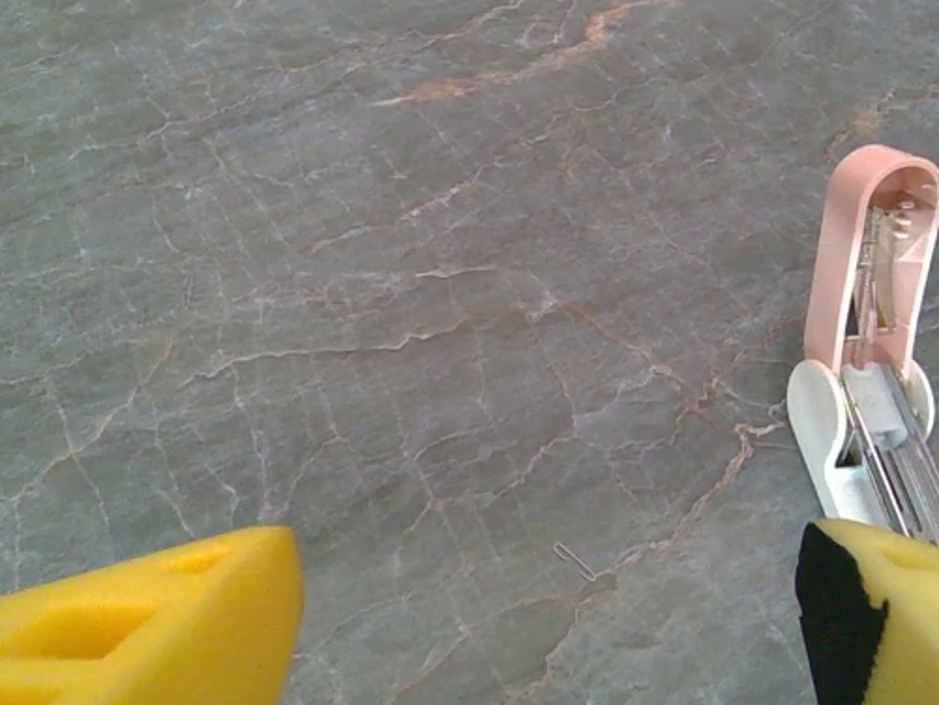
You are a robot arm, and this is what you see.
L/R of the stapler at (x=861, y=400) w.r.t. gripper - right
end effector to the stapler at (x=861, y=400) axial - 3 inches
